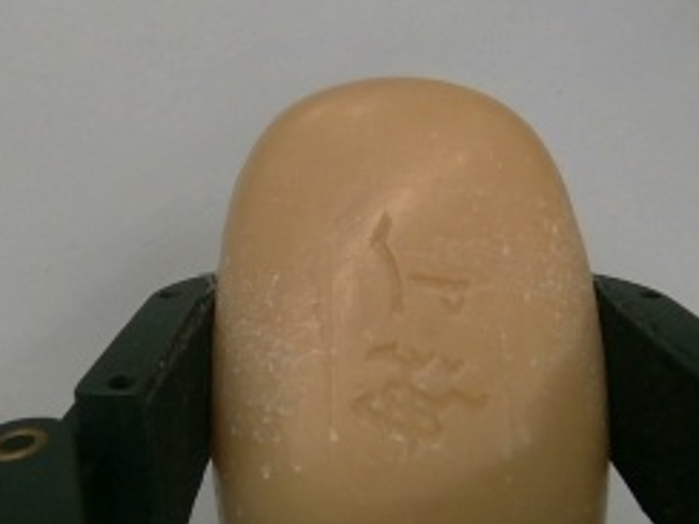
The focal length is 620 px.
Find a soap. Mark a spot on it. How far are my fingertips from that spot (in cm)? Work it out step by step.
Where the fingertips would meet: pixel (391, 319), depth: about 11.2 cm
Soap: pixel (413, 436), depth: about 7.2 cm
Forward = object depth - fingertip depth = 7.2 - 11.2 = -4.0 cm
Right of the fingertips: about -0.1 cm
Down from the fingertips: about 1.1 cm
Distance = sqrt(forward^2 + right^2 + down^2) = sqrt((-4.0)^2 + (-0.1)^2 + 1.1^2) = 4.1 cm
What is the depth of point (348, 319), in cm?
7.6
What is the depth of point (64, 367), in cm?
17.2
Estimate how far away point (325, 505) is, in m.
0.072
